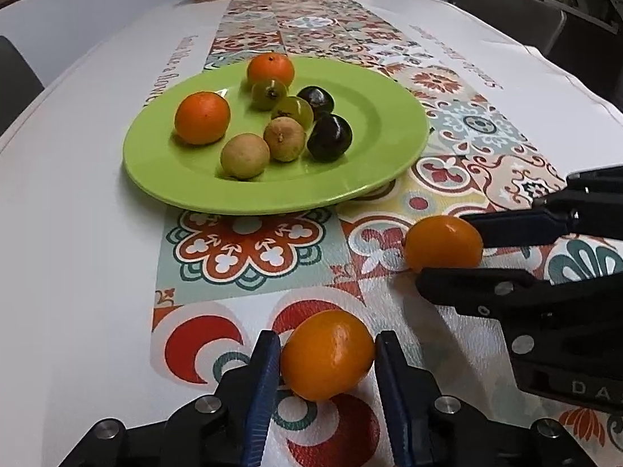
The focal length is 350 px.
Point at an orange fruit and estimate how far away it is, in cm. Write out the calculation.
Position in the image: (329, 353)
Edges: (292, 390), (361, 321)
Apparent size = √((361 - 292)² + (390 - 321)²) = 98 px
True size ≈ 3.3 cm
Depth = focal length · true size / apparent size = 350 · 3.3 / 98 = 11.8 cm
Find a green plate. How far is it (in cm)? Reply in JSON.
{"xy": [388, 122], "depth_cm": 23.4}
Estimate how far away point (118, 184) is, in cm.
20.9
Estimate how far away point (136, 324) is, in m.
0.144
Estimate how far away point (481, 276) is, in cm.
12.1
